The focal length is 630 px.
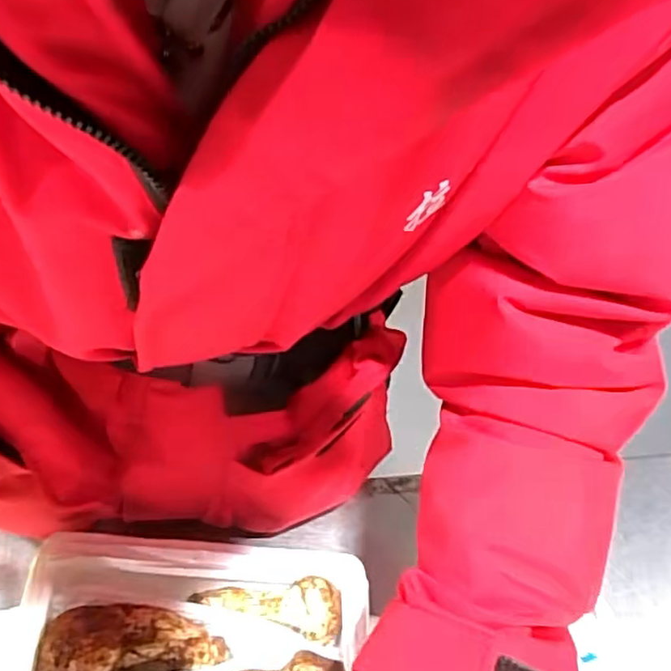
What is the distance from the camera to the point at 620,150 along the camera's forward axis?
0.810 ft

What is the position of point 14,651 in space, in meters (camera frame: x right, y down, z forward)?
(-0.258, 0.254, 0.463)

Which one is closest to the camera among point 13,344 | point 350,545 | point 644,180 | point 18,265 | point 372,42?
point 372,42

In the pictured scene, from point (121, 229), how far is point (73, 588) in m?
0.315

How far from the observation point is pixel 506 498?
30.3 cm

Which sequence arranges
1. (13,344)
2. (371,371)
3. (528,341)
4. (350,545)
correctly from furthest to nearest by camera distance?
(350,545), (371,371), (13,344), (528,341)

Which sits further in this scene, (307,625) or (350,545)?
(350,545)

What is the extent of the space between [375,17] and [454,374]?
0.235 m

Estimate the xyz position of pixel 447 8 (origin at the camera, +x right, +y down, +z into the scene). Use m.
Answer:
(0.019, -0.056, 0.117)

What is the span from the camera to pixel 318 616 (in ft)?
1.309

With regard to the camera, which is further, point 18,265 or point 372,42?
point 18,265

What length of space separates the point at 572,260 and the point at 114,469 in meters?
0.269

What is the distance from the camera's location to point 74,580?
39.6 centimetres

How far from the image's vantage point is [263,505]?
0.462 metres

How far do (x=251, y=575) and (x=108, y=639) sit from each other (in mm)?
106

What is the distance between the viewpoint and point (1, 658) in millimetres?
457

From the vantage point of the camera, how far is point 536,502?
0.302m

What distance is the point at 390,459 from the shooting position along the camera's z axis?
0.616 meters

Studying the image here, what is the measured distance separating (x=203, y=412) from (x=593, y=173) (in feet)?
0.840

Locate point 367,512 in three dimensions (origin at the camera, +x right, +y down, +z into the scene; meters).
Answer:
(0.030, 0.169, 0.588)

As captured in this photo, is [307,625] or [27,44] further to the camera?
[307,625]

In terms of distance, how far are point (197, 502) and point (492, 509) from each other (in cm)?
22.9

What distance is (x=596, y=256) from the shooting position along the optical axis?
27.0 centimetres
